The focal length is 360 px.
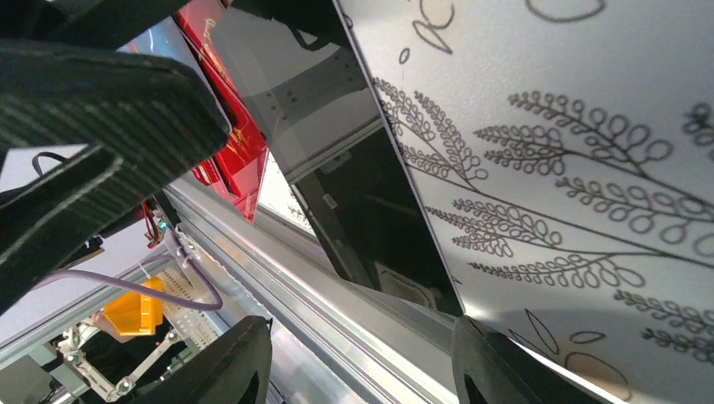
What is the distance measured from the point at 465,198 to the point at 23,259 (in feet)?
0.26

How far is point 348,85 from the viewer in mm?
71

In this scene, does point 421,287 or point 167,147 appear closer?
point 167,147

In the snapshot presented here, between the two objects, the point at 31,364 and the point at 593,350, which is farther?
the point at 31,364

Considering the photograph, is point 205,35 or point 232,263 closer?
point 205,35

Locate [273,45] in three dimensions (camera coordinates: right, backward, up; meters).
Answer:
(-0.019, -0.081, 0.036)

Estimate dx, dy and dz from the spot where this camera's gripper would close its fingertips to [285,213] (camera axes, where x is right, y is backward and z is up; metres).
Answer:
(-0.030, -0.042, 0.031)

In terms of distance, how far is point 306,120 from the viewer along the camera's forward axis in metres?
0.09

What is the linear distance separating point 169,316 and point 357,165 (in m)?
0.87

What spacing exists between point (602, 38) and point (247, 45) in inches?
3.04

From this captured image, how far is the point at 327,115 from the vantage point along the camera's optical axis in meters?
0.08

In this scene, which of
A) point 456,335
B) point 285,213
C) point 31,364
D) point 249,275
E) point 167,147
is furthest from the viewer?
point 31,364

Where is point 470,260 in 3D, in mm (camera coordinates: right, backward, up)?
(22, -72, -11)

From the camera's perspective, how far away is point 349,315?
0.14 meters

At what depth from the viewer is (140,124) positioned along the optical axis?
0.156 feet

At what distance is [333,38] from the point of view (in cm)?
6.7

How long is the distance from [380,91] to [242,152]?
81 millimetres

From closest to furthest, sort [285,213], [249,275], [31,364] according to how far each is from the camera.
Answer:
[285,213] → [249,275] → [31,364]

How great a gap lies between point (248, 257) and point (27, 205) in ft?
0.54

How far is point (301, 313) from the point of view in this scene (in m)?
0.19

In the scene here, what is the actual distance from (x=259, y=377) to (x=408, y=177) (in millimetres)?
59

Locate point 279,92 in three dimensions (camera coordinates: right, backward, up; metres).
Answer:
(-0.020, -0.090, 0.028)

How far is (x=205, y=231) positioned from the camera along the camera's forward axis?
11.24 inches

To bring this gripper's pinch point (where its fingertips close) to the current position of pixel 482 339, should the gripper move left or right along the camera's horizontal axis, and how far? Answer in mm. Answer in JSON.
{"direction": "right", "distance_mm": 24}

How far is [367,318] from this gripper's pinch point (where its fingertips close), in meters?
0.04

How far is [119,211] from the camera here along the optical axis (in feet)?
0.21

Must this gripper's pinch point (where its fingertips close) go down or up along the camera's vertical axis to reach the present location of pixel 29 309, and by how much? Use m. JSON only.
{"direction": "down", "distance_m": 0.152}
